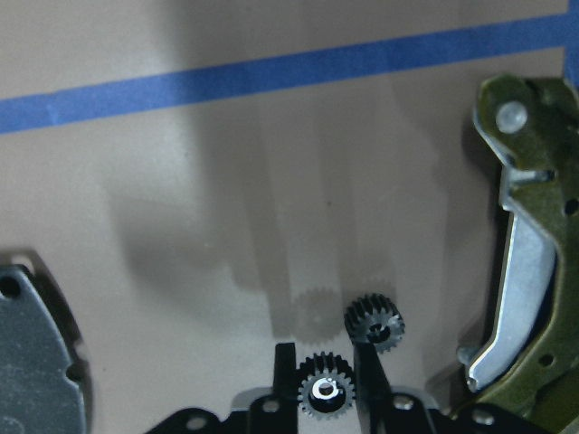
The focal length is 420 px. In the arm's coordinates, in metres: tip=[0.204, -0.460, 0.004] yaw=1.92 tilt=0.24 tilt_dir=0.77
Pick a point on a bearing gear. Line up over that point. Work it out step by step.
Bearing gear: at (326, 394)
Where the gripper would land: (324, 369)
Gap right in the picture: about -0.001 m
Gap up in the picture: about -0.002 m
Picture right, in the arm's axes = (cos(yaw), sin(yaw)) = (cos(1.92), sin(1.92)) = (-0.342, 0.940)
Picture up, in the arm's axes = (-sin(yaw), cos(yaw)) = (-0.940, -0.342)
Move = gap right * picture right + gap up * picture up = -0.001 * (-0.342, 0.940) + (-0.002) * (-0.940, -0.342) = (0.002, 0.000) m
New position = tip + move = (0.204, -0.460) + (0.002, 0.000) = (0.206, -0.460) m
Length of the move = sqrt(0.002^2 + 0.000^2) = 0.002 m
Lined up before moving (within 0.02 m)? 0.002 < 0.02, so yes
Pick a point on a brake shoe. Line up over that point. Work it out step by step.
Brake shoe: at (533, 272)
Where the gripper would land: (324, 369)
Gap right in the picture: about 0.078 m
Gap up in the picture: about 0.036 m
Picture right, in the arm's axes = (cos(yaw), sin(yaw)) = (cos(1.92), sin(1.92)) = (-0.342, 0.940)
Picture up, in the arm's axes = (-sin(yaw), cos(yaw)) = (-0.940, -0.342)
Move = gap right * picture right + gap up * picture up = 0.078 * (-0.342, 0.940) + 0.036 * (-0.940, -0.342) = (-0.061, 0.061) m
New position = tip + move = (0.204, -0.460) + (-0.061, 0.061) = (0.143, -0.399) m
Length of the move = sqrt((-0.061)^2 + 0.061^2) = 0.086 m
Lined up before moving (within 0.02 m)? 0.086 >= 0.02, so no
